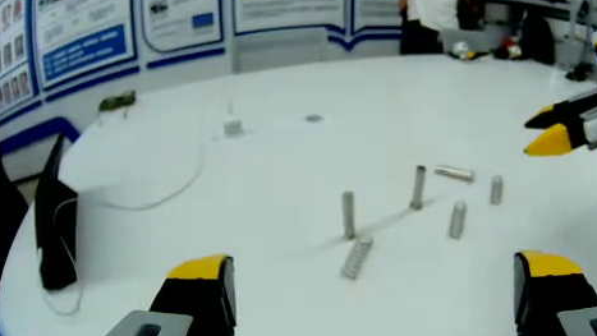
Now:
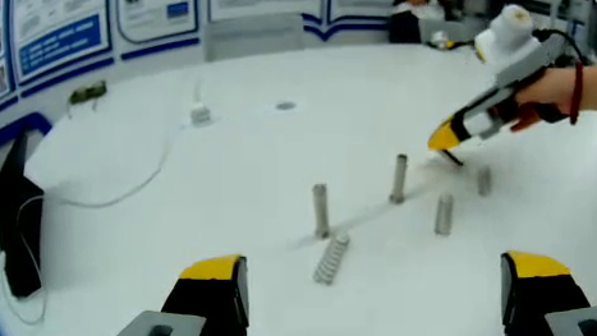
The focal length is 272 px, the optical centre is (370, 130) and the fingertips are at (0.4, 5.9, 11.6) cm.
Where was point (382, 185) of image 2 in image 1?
[403, 193]
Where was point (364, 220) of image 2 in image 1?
[387, 223]
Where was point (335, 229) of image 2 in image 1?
[360, 231]
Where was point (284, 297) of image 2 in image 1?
[312, 291]
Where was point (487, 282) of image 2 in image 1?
[502, 283]
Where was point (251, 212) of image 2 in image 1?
[283, 217]
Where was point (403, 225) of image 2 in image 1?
[421, 229]
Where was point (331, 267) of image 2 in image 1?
[356, 265]
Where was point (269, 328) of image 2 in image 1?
[297, 320]
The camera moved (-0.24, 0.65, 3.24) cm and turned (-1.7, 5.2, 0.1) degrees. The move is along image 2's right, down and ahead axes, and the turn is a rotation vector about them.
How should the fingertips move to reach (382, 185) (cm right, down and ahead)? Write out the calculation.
In image 1: (403, 193)
Lens distortion: small
Corrected for the turn = (403, 193) rotated by (1.7, -5.2, -0.1) degrees = (378, 184)
Shift in x = 378 - 382 = -4 px, too small to triangulate
Depth ≈ 32.1 cm
Right of the camera = (x - centre x) * depth / focal length = (382 - 370) * 32.1 / 272 = 1.4 cm
Down from the camera = (y - centre y) * depth / focal length = (185 - 130) * 32.1 / 272 = 6.5 cm
From the fingertips = (right, down, depth) - fingertips = (1.4, 6.5, 32.1) - (0.4, 5.9, 11.6) = (1.0, 0.6, 20.5) cm
Between the fingers? no
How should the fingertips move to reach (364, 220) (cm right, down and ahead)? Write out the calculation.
In image 1: (387, 223)
Lens distortion: small
Corrected for the turn = (387, 223) rotated by (1.7, -5.2, -0.1) degrees = (362, 214)
Shift in y = 214 - 220 = -6 px, too small to triangulate
Depth ≈ 26.7 cm
Right of the camera ≈ -0.6 cm
Down from the camera ≈ 9.2 cm
From the fingertips = (right, down, depth) - fingertips = (-0.6, 9.2, 26.7) - (0.4, 5.9, 11.6) = (-1.0, 3.3, 15.1) cm
Between the fingers? no
